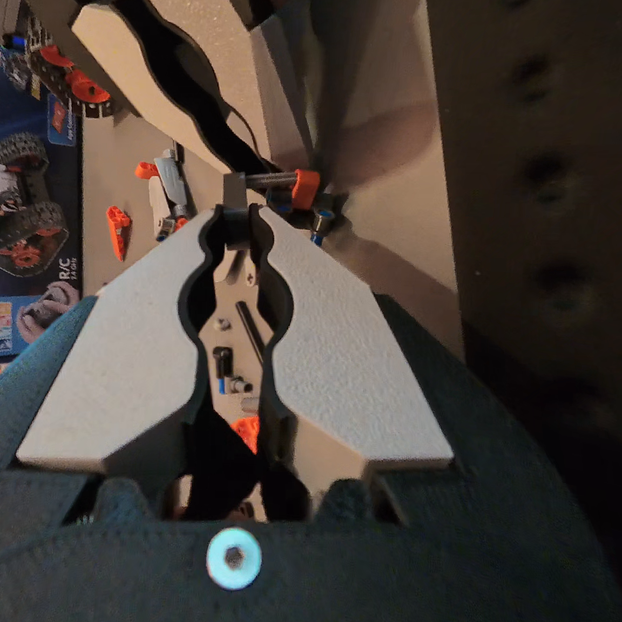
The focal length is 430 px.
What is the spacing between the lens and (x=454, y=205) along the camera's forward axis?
0.377 ft

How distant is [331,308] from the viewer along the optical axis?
0.308 feet

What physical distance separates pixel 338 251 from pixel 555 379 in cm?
8.4

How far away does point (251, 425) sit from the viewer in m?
0.207

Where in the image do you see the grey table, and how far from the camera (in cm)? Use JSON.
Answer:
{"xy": [382, 277], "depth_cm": 15.3}

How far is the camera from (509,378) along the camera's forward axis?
0.108 meters

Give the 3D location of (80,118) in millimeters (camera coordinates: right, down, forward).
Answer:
(-251, -211, 415)

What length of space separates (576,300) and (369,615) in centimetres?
7.1

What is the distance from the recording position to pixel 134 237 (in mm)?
319

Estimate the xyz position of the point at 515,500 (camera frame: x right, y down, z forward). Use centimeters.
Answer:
(2.6, 2.4, 6.8)

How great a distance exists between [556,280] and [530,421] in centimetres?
3.1

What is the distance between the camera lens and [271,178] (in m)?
0.149

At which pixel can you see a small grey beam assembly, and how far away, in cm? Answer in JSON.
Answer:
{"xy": [236, 194], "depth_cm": 13.5}

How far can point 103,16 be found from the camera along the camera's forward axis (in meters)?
0.130

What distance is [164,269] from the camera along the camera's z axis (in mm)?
98
